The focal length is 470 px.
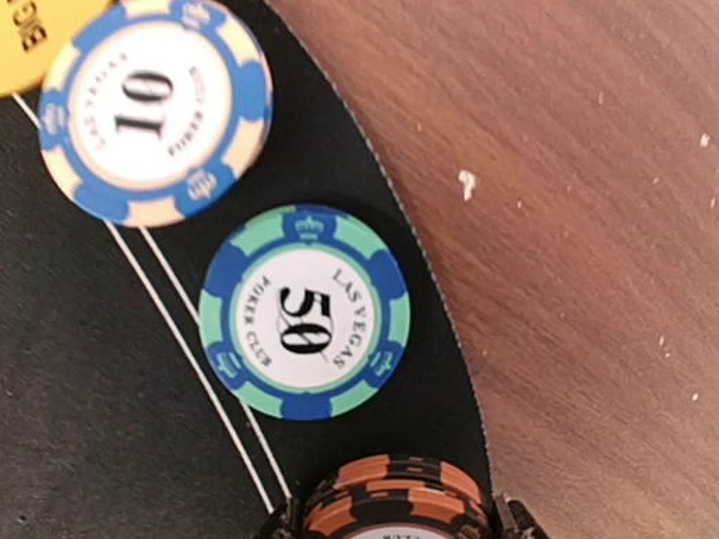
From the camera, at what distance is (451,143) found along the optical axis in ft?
0.324

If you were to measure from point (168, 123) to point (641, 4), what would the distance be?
5.17 inches

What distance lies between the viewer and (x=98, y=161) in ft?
0.221

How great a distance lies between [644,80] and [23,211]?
157 mm

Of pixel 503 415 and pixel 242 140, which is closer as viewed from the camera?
pixel 242 140

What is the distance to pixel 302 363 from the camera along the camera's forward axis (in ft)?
0.286

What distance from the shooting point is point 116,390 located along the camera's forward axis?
0.285 feet

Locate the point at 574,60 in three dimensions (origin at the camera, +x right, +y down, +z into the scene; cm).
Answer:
(5.4, -5.3, 10.4)

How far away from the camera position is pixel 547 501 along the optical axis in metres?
0.113

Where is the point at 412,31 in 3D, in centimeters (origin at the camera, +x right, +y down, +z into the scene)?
(1.1, -5.2, 9.5)

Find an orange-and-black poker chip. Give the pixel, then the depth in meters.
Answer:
(394, 524), 0.075 meters

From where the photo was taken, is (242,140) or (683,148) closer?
(242,140)

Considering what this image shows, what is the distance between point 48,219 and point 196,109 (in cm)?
4.2

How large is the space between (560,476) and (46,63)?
158mm

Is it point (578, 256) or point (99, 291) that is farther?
point (578, 256)

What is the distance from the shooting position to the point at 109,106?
67 millimetres

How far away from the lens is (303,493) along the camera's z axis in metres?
0.096

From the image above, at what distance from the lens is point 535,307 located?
10.6cm
